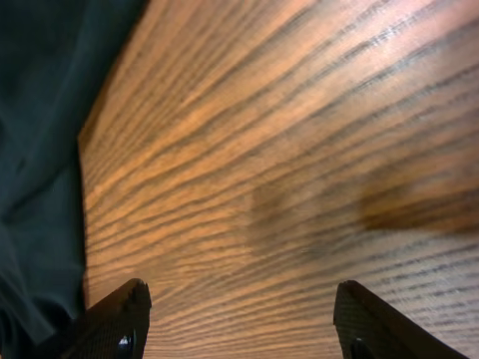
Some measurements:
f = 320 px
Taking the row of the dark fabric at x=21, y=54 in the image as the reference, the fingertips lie below it.
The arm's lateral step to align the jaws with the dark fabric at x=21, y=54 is 112 mm left.
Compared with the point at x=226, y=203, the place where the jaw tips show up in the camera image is lower.
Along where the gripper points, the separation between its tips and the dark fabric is 101 mm.
